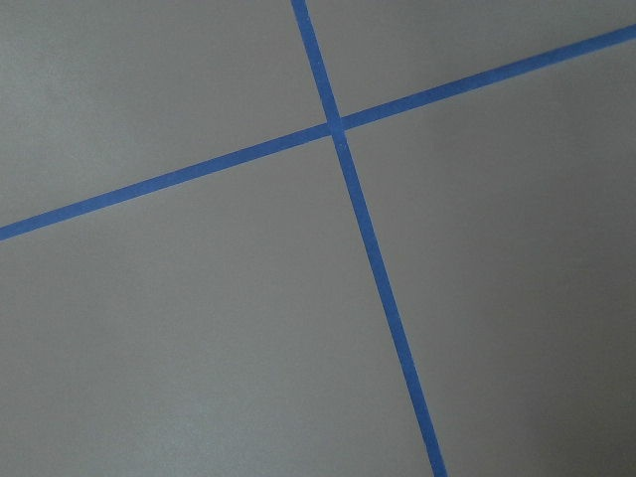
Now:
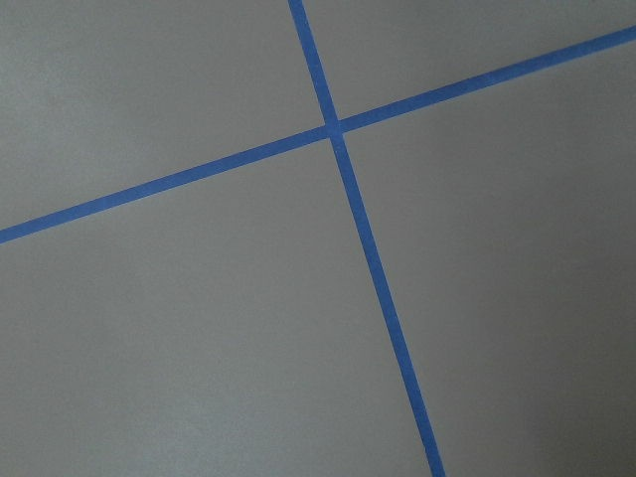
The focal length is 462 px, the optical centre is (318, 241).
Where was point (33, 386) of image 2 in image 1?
[33, 383]
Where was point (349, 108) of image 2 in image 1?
[350, 106]
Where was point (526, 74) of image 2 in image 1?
[528, 71]
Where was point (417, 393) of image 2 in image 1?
[419, 391]
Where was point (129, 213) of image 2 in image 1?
[130, 210]
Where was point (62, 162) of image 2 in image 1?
[62, 159]
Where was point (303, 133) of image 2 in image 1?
[305, 130]
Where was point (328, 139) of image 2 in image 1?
[330, 137]
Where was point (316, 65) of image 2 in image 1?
[318, 62]
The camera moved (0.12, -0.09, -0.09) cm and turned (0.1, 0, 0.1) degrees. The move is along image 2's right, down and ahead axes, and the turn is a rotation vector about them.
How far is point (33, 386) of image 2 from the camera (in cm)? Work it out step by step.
Same point in image 1: (33, 383)
Lens distortion: small
With the camera's turn undone = (33, 383) rotated by (-0.1, 0, -0.1) degrees = (33, 384)
Disparity in y = 384 − 386 = -2 px, too small to triangulate
Depth by eye ≈ 37.3 cm
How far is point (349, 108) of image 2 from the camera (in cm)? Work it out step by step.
Same point in image 1: (350, 106)
Lens distortion: small
With the camera's turn undone = (350, 106) rotated by (-0.1, 0, -0.1) degrees = (350, 107)
Disparity in x = 350 − 349 = 1 px, too small to triangulate
Depth by eye ≈ 34.5 cm
